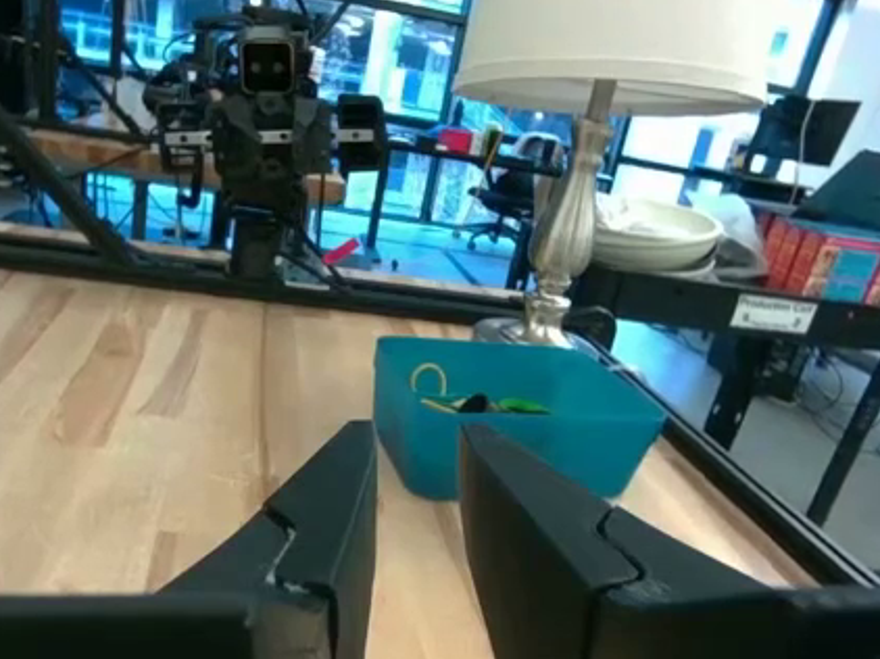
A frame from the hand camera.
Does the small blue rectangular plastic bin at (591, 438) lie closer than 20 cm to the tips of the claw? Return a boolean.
false
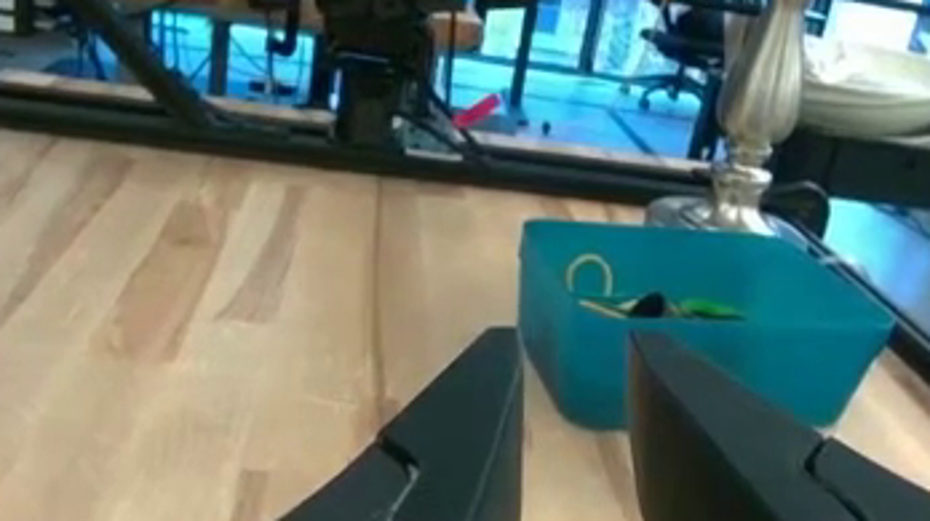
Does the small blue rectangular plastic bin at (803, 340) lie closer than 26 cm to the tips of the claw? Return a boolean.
false
